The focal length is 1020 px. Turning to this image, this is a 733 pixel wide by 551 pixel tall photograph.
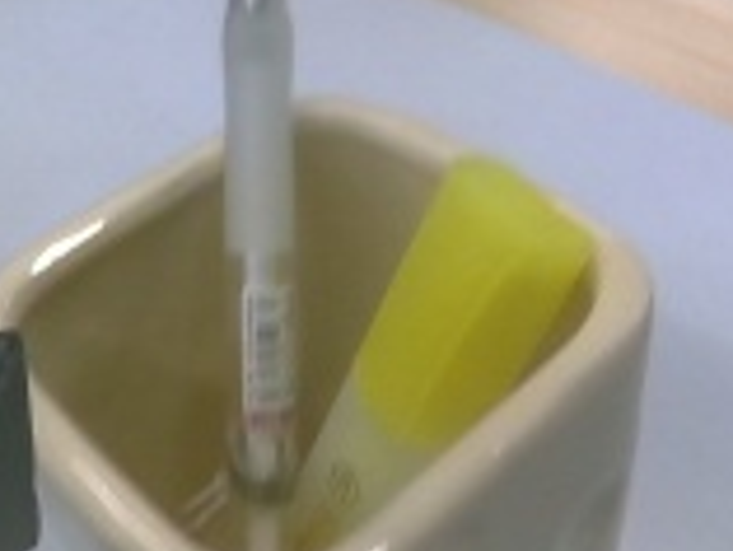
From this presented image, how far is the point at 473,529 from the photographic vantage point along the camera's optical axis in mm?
125

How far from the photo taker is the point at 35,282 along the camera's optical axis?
155mm

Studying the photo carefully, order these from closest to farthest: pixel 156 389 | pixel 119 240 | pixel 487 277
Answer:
pixel 487 277 → pixel 119 240 → pixel 156 389

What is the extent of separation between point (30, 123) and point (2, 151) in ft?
0.06

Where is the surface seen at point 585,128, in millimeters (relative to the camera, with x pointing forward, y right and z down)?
(336, 71, -48)

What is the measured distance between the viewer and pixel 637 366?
0.468ft

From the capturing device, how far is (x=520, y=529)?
0.14m

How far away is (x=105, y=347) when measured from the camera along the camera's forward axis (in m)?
0.17

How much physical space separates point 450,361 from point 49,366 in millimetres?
67

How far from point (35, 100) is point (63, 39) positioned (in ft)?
0.13

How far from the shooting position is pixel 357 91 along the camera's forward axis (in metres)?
0.36

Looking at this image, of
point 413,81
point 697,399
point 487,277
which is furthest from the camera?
point 413,81

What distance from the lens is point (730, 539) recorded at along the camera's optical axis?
0.749ft

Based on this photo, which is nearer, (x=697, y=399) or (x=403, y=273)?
(x=403, y=273)

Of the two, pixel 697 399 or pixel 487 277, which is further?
pixel 697 399

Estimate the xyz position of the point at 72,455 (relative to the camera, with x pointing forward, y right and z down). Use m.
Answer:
(0.124, -0.037, 0.022)

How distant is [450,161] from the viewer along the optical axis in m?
0.16

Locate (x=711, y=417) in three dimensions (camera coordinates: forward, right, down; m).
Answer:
(0.252, 0.085, 0.035)

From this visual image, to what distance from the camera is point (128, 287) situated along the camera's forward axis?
17.1cm

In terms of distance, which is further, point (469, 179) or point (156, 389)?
point (156, 389)

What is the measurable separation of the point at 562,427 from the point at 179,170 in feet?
0.26

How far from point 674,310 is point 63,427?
193 mm
